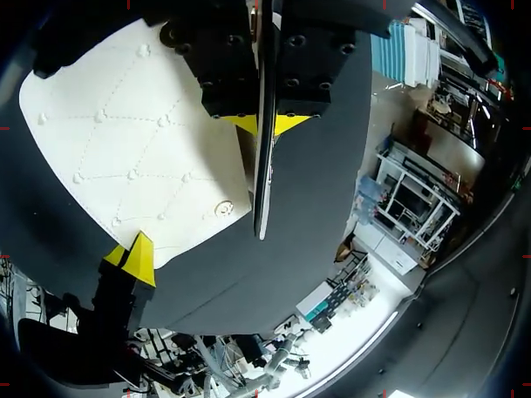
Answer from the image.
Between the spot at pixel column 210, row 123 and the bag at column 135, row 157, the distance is 0.059 meters.
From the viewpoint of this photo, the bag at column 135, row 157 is 0.099 meters away.
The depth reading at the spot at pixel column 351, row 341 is 3.614 meters.
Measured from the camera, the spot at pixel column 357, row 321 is 3.939 meters away.
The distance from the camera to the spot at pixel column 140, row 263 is 0.112 meters.
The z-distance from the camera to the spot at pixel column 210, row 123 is 0.121 meters.
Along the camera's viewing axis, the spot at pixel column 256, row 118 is 0.089 meters out.
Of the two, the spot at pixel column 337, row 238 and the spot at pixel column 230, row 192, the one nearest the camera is the spot at pixel column 230, row 192.
